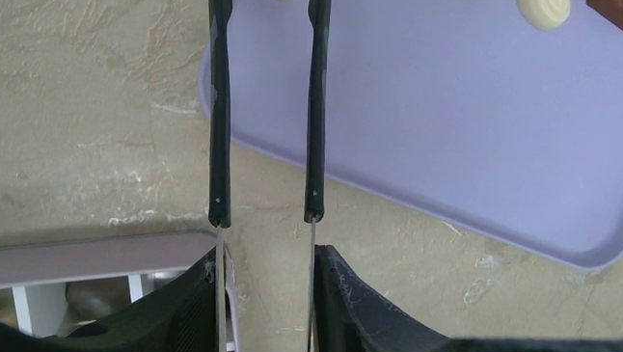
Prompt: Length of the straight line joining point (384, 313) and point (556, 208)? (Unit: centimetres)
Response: I'd say 24.8 centimetres.

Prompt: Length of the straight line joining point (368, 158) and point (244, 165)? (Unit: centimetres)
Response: I'd say 7.5 centimetres.

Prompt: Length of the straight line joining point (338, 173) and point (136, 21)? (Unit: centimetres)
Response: I'd say 13.9 centimetres.

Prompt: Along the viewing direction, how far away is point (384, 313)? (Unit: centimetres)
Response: Somewhere near 9.0 centimetres.

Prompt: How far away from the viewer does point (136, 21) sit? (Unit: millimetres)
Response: Approximately 218 millimetres.

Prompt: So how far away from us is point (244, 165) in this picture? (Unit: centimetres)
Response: About 24.0 centimetres.

